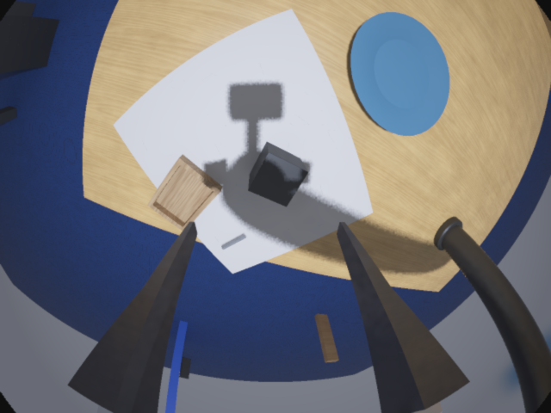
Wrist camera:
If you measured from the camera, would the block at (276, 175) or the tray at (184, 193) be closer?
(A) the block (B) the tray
(A) the block
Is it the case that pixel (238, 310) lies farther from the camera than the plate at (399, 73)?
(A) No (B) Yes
(B) Yes
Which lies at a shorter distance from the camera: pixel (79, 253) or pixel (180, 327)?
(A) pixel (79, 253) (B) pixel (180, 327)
(A) pixel (79, 253)
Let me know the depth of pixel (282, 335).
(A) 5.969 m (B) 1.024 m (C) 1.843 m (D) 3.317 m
(C) 1.843 m
